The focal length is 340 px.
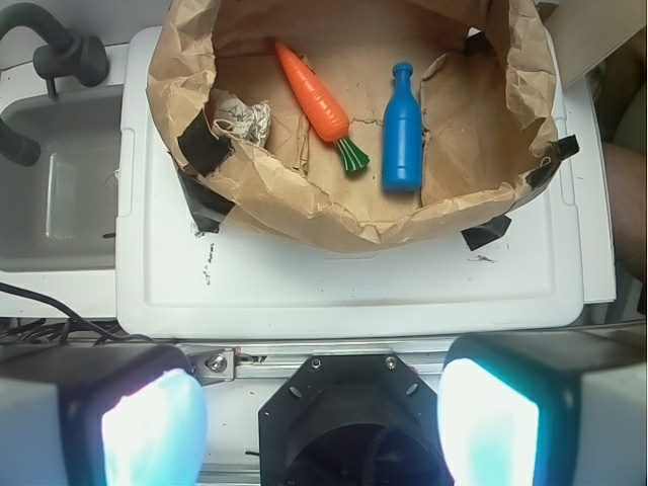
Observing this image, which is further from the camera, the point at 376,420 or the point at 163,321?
the point at 163,321

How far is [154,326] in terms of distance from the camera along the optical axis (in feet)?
0.944

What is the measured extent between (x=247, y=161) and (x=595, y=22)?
310 mm

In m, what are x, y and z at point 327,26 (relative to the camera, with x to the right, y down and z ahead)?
(0.018, -0.198, 0.290)

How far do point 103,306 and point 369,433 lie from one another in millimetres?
251

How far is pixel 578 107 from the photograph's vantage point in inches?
11.50

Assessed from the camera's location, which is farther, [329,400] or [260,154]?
[329,400]

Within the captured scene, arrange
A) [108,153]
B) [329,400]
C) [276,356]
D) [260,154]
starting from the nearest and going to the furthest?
1. [260,154]
2. [329,400]
3. [276,356]
4. [108,153]

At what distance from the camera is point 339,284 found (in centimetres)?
28.5

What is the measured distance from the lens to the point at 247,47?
11.64 inches

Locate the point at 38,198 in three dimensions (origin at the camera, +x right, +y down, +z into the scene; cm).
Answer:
(-28.1, -5.1, 32.9)

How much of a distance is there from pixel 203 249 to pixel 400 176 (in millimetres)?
177

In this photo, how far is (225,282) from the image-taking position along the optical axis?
28.9 cm

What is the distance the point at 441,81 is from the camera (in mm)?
289

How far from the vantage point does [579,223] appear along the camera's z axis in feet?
0.932

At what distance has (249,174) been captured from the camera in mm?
172

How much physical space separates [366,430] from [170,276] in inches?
7.88

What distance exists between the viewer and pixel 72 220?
0.325 meters

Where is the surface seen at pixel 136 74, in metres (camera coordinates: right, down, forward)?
(-0.164, -0.166, 0.306)

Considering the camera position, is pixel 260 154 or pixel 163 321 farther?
pixel 163 321

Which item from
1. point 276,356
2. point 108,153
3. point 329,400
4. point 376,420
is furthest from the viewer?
point 108,153

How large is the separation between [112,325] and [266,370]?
0.484 feet

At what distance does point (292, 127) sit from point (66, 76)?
9.65 inches
